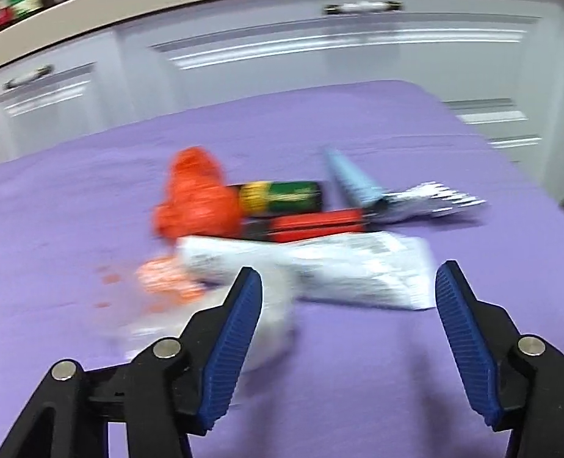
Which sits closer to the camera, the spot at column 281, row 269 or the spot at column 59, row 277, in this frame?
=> The spot at column 281, row 269.
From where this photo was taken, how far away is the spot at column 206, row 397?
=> Around 2.8 inches.
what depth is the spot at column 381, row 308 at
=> Around 7.1 inches.
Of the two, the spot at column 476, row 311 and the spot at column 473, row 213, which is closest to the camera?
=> The spot at column 476, row 311.
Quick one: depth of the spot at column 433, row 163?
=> Around 10.5 inches.
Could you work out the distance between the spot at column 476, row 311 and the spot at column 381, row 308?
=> Around 3.8 inches.
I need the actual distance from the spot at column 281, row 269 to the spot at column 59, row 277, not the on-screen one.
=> Around 6.7 inches.
